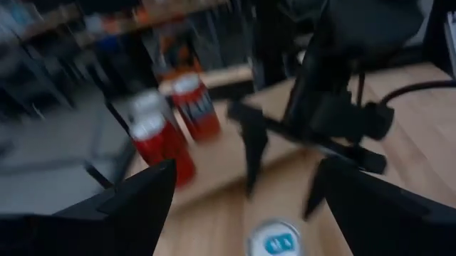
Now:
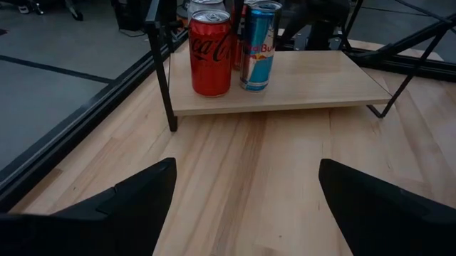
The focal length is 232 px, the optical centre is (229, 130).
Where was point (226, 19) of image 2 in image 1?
[162, 124]
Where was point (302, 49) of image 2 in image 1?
[262, 88]
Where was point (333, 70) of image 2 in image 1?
hidden
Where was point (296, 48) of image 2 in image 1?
[256, 89]
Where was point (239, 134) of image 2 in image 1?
[220, 213]
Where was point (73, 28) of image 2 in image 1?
[69, 118]
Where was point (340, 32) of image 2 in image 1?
[290, 60]
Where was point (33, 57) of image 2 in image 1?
[41, 158]
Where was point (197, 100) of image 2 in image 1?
hidden
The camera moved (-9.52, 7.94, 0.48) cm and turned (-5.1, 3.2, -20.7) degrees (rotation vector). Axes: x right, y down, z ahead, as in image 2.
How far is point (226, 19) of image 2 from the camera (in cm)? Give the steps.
Match in image 1: (162, 124)
Lens distortion: small
Corrected for the turn = (162, 124) rotated by (5.1, -3.2, 20.7) degrees = (158, 77)
Shift in x = 158 - 226 = -68 px
Pixels from centre = 158 - 229 = -71 px
Depth = (focal length · move right - pixels from centre · move ahead) / shift = (232 · (-9.52) - (-71) · 0.48) / (-68) = (-2208.64 - (-34.08)) / (-68) = -2174.56 / (-68) = 32.0 cm
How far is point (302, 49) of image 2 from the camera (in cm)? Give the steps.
Match in image 1: (262, 88)
Lens distortion: small
Corrected for the turn = (262, 88) rotated by (5.1, -3.2, 20.7) degrees = (266, 79)
Shift in x = 266 - 302 = -36 px
Pixels from centre = 266 - 229 = 37 px
Depth = (focal length · move right - pixels from centre · move ahead) / shift = (232 · (-9.52) - 37 · 0.48) / (-36) = (-2208.64 - 17.76) / (-36) = -2226.4 / (-36) = 61.8 cm
